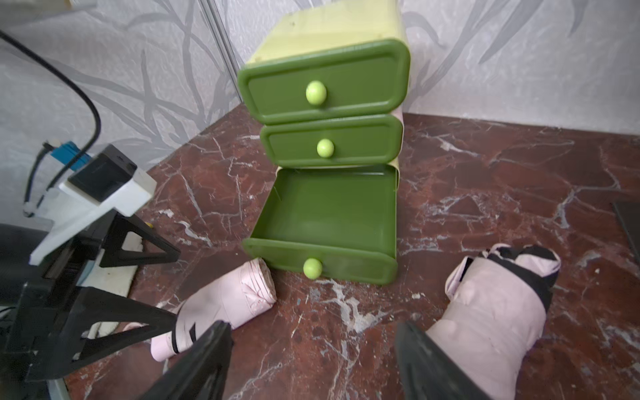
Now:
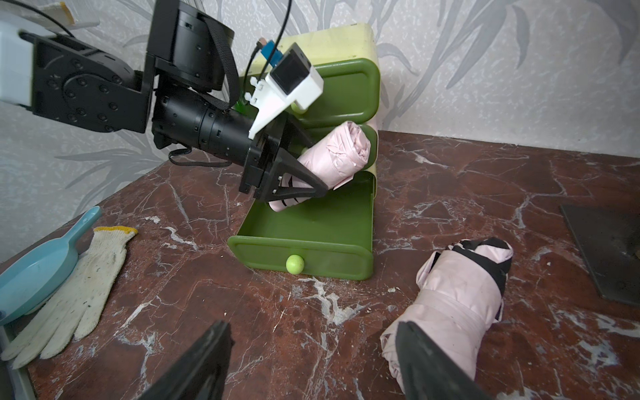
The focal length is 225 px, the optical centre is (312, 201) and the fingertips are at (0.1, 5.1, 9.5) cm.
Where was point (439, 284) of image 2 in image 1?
[473, 298]
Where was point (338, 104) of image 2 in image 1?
[360, 92]
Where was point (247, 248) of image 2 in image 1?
[262, 250]
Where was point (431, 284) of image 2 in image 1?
[464, 297]
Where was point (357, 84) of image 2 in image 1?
[382, 69]
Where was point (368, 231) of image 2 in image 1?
[391, 234]
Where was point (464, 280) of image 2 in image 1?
[503, 297]
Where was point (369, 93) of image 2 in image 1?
[396, 79]
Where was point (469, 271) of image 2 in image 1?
[509, 285]
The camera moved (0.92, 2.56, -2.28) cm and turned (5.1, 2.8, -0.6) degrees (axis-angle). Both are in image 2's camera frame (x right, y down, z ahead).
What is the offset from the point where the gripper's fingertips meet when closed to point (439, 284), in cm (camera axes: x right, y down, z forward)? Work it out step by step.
Match in image 1: (473, 298)
Lens distortion: small
Corrected for the turn = (473, 298) rotated by (-5.1, -2.8, 0.6) degrees = (462, 321)
Parallax in y = 321 − 284 = 37 px
Pixels from centre = 321 − 201 = 120 px
Depth = (focal length × move down − pixels from centre × move ahead) / parallax = (225 × 2.56 − 120 × (-2.28)) / 37 = (576 − (-273.6)) / 37 = 849.6 / 37 = 23.0 cm
Right of the camera ≈ 13.0 cm
Down from the camera ≈ 7.9 cm
Offset = (right, down, depth) − fingertips = (13.0, 7.9, 23.0) − (0.1, 5.1, 9.5) = (12.9, 2.8, 13.5) cm
Between the fingers? no
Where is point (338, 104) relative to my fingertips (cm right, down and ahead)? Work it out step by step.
Match in image 1: (360, 92)
Lens distortion: small
Corrected for the turn = (360, 92) rotated by (-5.1, -2.8, 0.6) degrees = (348, 117)
Parallax in y = 117 − 104 = 13 px
Pixels from centre = 117 − 201 = -84 px
Depth = (focal length × move down − pixels from centre × move ahead) / parallax = (225 × 2.56 − (-84) × (-2.28)) / 13 = (576 − 191.52) / 13 = 384.48 / 13 = 29.6 cm
Right of the camera ≈ 3.4 cm
Down from the camera ≈ -12.0 cm
Offset = (right, down, depth) − fingertips = (3.4, -12.0, 29.6) − (0.1, 5.1, 9.5) = (3.3, -17.1, 20.1) cm
Between the fingers? no
